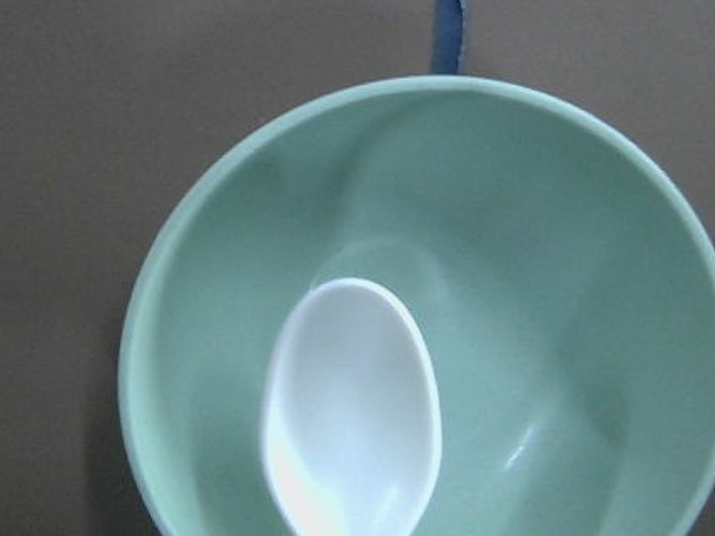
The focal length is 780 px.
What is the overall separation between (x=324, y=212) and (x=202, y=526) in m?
0.083

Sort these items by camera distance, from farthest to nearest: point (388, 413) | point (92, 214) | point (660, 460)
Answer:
point (92, 214) → point (660, 460) → point (388, 413)

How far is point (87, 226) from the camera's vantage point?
218 mm

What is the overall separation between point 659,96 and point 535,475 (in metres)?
0.110

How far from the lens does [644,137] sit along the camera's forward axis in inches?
8.82

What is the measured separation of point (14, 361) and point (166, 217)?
63mm

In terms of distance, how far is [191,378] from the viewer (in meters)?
0.193

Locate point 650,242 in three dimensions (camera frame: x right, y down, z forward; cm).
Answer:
(6.6, -0.6, 18.1)

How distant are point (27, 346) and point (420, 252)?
11.8cm

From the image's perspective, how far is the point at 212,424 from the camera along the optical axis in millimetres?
199

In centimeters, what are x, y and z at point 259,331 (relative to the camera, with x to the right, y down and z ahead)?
(-2.6, 1.7, 21.0)

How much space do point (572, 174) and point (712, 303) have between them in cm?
4.0

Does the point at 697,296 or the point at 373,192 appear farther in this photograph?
the point at 373,192

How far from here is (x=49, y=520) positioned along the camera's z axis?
23.4 centimetres

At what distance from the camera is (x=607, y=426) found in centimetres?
20.7

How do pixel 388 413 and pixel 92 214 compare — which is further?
pixel 92 214

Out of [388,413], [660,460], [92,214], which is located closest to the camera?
[388,413]

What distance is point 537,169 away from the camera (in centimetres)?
18.6

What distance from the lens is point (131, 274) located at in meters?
0.222

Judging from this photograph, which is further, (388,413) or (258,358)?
(258,358)

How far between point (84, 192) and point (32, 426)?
7.2 cm

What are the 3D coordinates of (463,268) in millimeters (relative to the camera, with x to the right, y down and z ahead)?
(29, 0, 221)

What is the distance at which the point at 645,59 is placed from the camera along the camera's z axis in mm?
220
